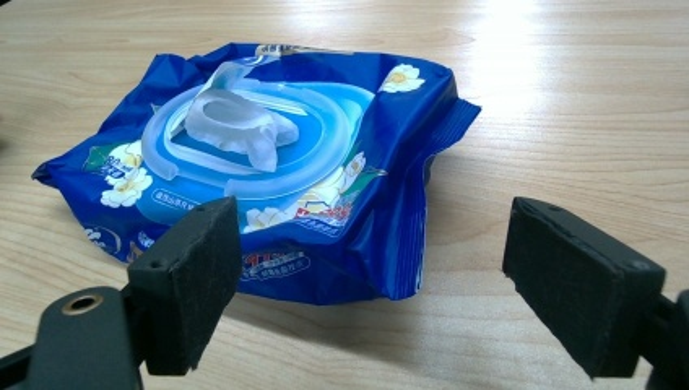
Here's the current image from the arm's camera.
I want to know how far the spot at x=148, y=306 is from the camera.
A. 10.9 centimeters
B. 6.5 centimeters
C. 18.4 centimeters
B

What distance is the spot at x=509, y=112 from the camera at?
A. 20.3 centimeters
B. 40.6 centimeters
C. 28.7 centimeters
A

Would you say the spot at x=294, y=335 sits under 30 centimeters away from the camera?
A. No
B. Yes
B

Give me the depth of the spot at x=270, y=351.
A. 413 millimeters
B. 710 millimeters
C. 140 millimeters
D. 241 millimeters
C

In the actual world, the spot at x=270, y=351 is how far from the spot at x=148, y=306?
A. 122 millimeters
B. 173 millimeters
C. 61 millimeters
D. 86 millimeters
D

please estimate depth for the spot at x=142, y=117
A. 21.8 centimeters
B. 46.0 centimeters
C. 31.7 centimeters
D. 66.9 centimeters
A

